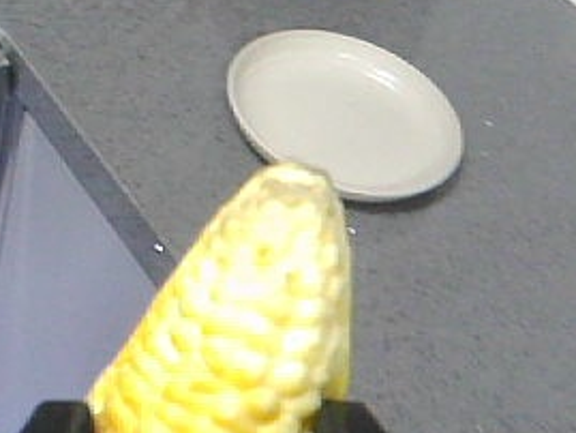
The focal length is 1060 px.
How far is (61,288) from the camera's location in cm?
89.9

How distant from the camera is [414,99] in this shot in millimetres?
924

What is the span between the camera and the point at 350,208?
2.708 ft

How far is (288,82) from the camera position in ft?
2.936

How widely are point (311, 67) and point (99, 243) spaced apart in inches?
9.53

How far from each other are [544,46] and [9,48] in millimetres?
521

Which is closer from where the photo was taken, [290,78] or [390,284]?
[390,284]

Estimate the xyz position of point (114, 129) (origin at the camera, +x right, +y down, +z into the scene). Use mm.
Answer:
(-135, -68, 814)

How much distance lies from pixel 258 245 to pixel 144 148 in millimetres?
708

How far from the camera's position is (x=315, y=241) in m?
0.113

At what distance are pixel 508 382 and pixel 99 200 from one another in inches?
12.88

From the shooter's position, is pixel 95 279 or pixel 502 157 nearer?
pixel 95 279

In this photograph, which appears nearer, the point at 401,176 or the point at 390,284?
the point at 390,284

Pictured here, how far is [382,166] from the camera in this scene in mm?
861

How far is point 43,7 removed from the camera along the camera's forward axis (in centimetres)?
89.5

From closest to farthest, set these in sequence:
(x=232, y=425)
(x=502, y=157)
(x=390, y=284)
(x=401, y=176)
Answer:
(x=232, y=425) → (x=390, y=284) → (x=401, y=176) → (x=502, y=157)

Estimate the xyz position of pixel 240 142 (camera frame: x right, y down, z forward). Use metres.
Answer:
(-0.038, -0.059, 0.844)

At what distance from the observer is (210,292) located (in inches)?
4.47

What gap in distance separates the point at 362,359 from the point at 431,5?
0.459 metres

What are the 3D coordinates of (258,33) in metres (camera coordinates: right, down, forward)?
(-0.028, -0.164, 0.949)

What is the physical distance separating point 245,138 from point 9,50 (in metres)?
0.206

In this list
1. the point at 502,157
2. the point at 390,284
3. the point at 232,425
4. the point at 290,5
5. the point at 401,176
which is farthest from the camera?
the point at 290,5

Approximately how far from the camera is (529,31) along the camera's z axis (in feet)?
3.520
